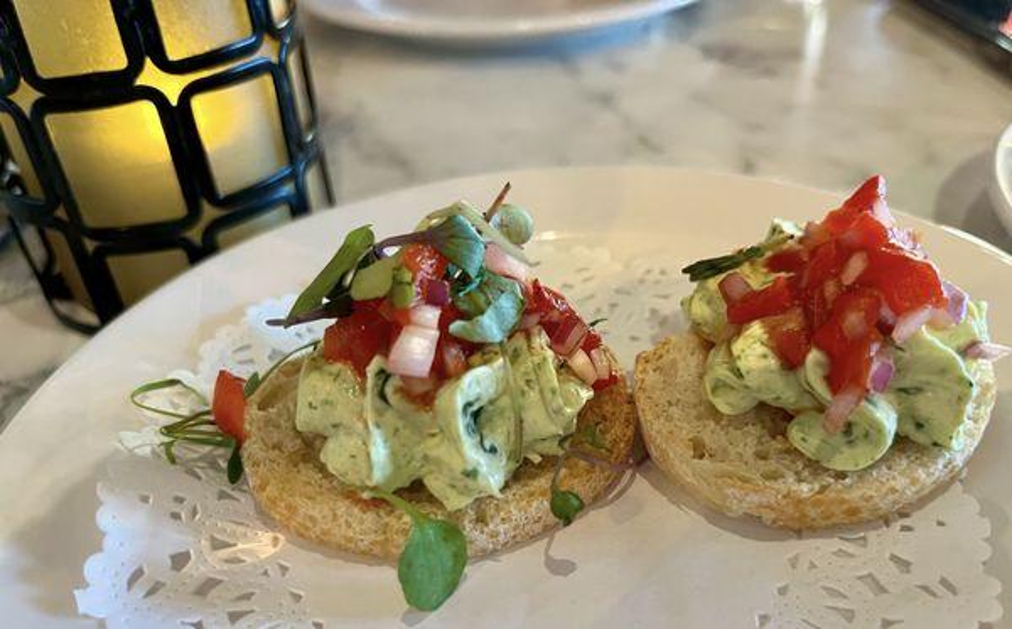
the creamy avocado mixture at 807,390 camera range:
0.286 metres.
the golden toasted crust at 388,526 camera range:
0.286 metres.
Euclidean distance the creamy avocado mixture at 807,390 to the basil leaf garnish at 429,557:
0.083 metres.
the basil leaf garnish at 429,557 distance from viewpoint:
0.275 metres.
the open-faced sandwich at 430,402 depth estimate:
0.279 metres.
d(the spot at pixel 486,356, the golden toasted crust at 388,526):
0.040 metres.
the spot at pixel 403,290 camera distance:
0.279 metres.
